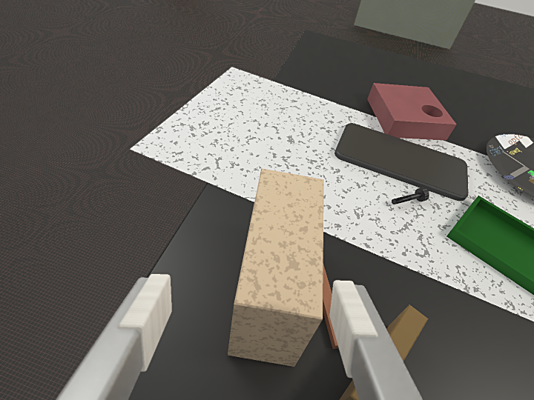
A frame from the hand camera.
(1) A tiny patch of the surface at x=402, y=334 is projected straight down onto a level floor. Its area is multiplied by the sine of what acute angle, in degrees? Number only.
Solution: 90
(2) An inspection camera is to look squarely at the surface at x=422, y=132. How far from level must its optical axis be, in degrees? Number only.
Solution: 0
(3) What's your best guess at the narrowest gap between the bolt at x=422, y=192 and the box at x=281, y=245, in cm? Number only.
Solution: 10.9
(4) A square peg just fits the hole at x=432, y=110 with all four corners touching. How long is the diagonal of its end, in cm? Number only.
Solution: 2.8
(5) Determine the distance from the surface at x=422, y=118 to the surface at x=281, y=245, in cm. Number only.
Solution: 31.6
